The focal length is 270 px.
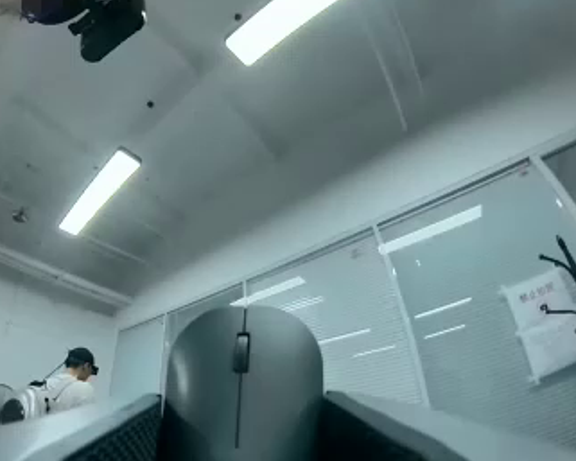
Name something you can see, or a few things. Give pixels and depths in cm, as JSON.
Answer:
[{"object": "mouse", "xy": [243, 436], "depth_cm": 6.8}]

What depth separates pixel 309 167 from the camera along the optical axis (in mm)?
2209

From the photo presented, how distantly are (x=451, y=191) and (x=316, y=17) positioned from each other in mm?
1421

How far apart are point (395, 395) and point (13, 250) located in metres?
3.445

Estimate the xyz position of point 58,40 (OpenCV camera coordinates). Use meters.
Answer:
(-1.515, -1.415, 1.296)

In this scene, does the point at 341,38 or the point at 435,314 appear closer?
the point at 435,314

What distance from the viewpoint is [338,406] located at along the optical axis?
3.16 inches

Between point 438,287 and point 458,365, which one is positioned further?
point 438,287

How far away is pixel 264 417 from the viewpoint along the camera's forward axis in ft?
0.243

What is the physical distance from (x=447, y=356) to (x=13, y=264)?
3.664 meters

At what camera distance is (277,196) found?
2265 millimetres

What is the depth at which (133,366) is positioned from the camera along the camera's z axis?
90.59 inches

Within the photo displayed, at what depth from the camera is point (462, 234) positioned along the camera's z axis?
4.530 feet

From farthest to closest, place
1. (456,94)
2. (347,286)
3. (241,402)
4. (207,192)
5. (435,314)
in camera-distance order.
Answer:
(207,192) > (456,94) > (347,286) > (435,314) > (241,402)

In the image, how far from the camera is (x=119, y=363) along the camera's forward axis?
247.9 cm

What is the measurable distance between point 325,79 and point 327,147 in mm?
532

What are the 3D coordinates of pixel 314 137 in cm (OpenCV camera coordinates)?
(24.3, -80.8, 233.7)

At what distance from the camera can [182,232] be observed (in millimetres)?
2838
